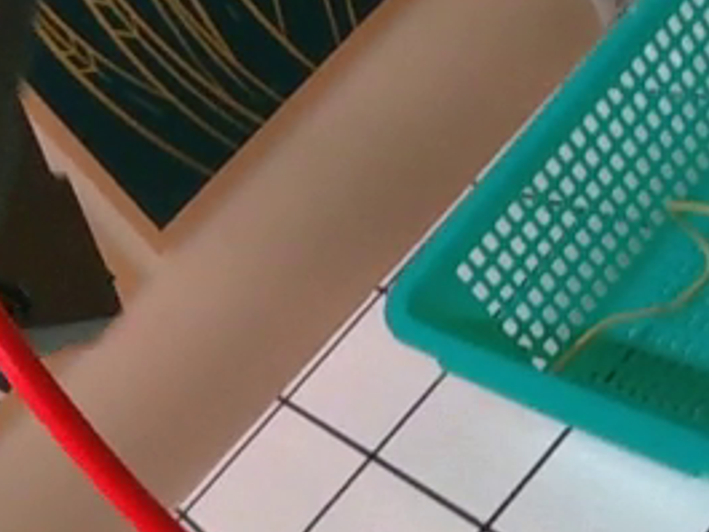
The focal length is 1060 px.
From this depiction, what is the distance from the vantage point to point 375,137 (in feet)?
2.573

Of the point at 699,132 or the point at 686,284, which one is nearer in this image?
the point at 686,284

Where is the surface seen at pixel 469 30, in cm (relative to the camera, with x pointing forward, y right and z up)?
(80.9, 8.2, 16.9)

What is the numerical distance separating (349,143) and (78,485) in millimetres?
307

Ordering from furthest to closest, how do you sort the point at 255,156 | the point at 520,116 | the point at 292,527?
the point at 520,116, the point at 255,156, the point at 292,527

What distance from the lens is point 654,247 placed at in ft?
1.951

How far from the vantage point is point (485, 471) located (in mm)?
562

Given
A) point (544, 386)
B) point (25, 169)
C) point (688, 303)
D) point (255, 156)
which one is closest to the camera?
point (25, 169)

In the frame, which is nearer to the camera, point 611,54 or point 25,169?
point 25,169

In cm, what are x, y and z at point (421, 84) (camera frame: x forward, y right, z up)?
(79.6, 4.7, 12.9)

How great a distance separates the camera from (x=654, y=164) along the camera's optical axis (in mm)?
596

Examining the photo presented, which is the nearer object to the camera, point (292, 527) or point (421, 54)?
point (292, 527)

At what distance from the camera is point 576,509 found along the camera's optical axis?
0.513 meters

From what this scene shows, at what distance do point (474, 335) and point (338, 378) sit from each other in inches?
6.36

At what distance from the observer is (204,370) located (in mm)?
741

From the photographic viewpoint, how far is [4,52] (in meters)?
0.103

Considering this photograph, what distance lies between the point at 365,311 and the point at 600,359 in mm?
193

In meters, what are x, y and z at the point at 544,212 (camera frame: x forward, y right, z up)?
(0.563, 0.097, 0.026)

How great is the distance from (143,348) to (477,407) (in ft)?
0.800

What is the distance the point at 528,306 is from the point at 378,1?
11.58 inches

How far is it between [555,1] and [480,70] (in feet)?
0.271

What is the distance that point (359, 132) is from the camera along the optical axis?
77.5 centimetres

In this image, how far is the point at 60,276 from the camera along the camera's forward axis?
0.458 ft
